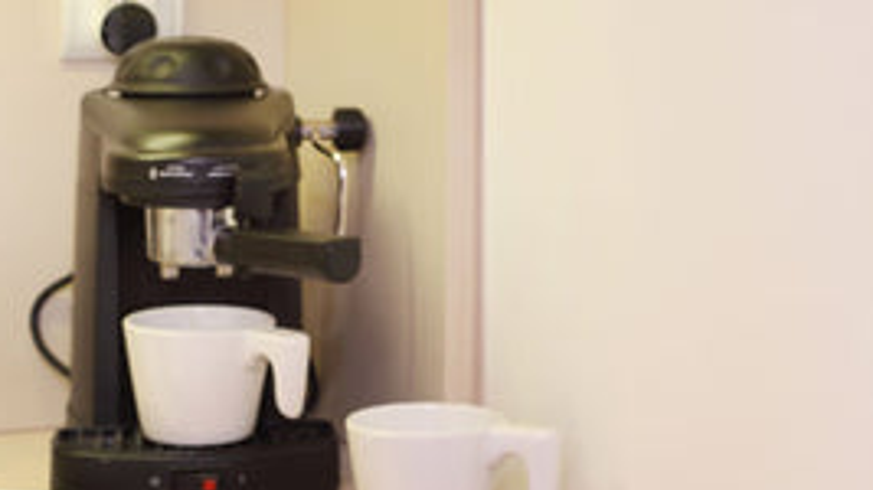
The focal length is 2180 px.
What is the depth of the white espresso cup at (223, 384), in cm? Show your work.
Edge pixels: (128, 374), (309, 374)
Actual size ≈ 11.7 cm
Size in the image = 309 − 128 = 181 px
Depth = focal length × actual size ÷ size in the image = 2180 × 11.7 ÷ 181 = 140.9 cm
